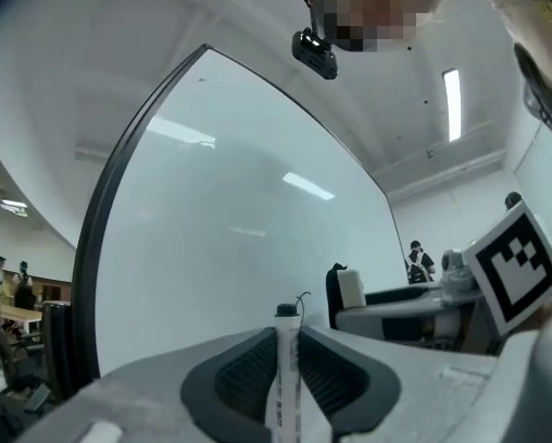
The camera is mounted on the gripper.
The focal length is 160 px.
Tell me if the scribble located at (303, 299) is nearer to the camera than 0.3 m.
yes
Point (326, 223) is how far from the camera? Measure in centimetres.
31.3 cm, roughly.
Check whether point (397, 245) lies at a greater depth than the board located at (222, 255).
yes
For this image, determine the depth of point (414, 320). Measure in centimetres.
Roughly 8.3 cm from the viewpoint.
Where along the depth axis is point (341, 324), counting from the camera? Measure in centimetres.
Estimated at 12.8 cm.
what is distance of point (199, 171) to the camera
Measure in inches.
It's about 6.9 in away.
